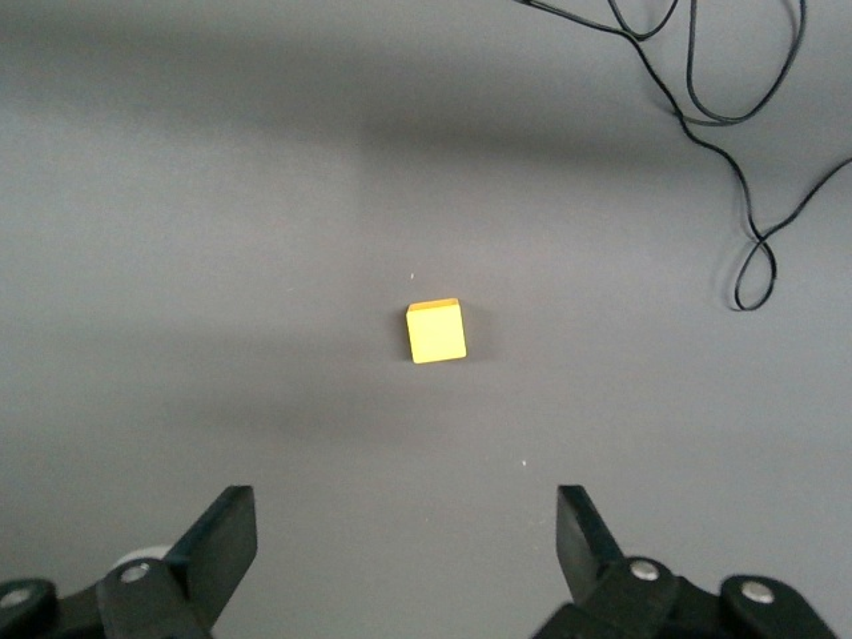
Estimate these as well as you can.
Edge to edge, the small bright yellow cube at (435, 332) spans 5.2 cm.
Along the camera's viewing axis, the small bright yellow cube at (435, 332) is 49.0 cm out.
